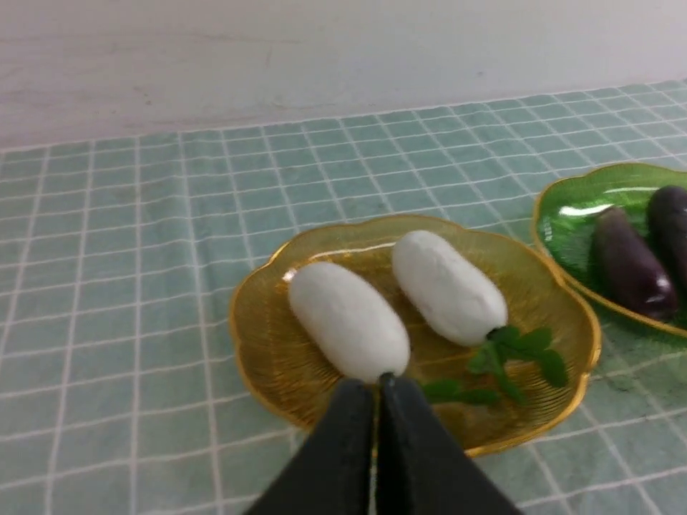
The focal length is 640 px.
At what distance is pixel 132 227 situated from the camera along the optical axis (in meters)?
0.607

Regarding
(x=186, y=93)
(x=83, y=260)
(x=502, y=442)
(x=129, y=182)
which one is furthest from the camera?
(x=186, y=93)

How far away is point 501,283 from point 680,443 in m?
0.167

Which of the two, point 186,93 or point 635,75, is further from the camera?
point 635,75

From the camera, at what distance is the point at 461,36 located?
0.793 m

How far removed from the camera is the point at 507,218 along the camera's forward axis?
611 mm

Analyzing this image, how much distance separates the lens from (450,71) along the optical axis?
2.686ft

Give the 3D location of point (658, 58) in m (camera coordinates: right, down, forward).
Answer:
(0.428, -0.271, 0.874)

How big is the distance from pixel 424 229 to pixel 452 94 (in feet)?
1.210

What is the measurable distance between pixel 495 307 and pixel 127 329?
0.897ft

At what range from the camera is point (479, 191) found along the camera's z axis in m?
0.653

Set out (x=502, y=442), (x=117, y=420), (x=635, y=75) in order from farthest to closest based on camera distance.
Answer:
1. (x=635, y=75)
2. (x=117, y=420)
3. (x=502, y=442)

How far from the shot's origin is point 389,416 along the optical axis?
0.324ft

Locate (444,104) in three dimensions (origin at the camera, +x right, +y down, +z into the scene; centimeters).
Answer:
(13.0, -19.9, 83.5)

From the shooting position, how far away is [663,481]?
37.5cm

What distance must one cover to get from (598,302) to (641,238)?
9.4 cm

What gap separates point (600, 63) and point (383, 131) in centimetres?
32.7

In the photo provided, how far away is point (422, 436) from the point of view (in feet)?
0.300

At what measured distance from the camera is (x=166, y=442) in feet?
1.337

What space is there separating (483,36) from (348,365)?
0.540 metres

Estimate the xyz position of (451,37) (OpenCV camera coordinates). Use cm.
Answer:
(13.3, -26.9, 79.2)

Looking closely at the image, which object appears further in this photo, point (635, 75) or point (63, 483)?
point (635, 75)
